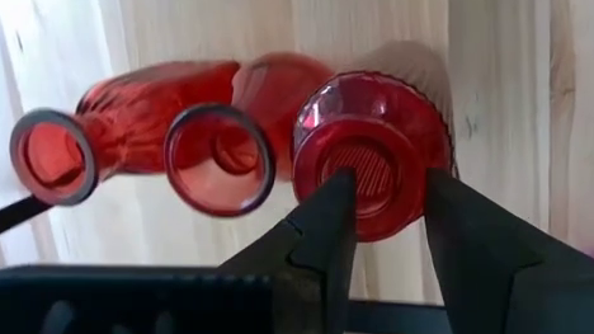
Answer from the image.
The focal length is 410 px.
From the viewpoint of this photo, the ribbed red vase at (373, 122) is eleven centimetres away.
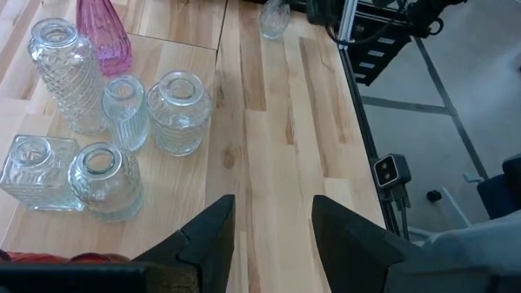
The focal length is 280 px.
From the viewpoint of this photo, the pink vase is thirty-five centimetres away.
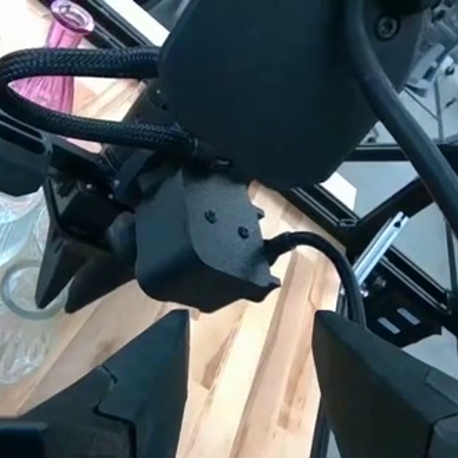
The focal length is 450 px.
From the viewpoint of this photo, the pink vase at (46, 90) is thirty-nine centimetres away.
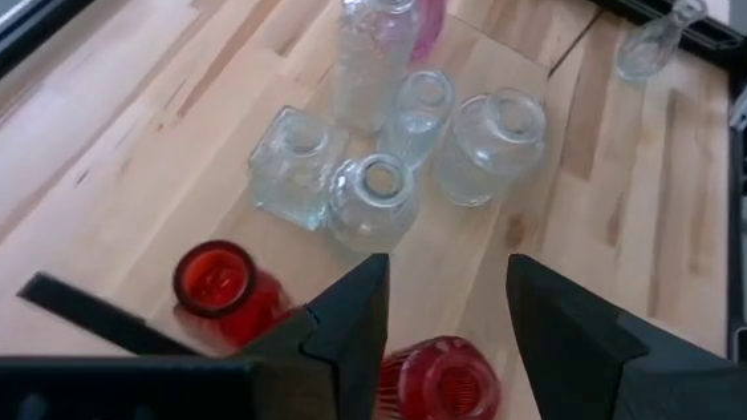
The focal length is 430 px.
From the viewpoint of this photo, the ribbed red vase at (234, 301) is twenty centimetres away.
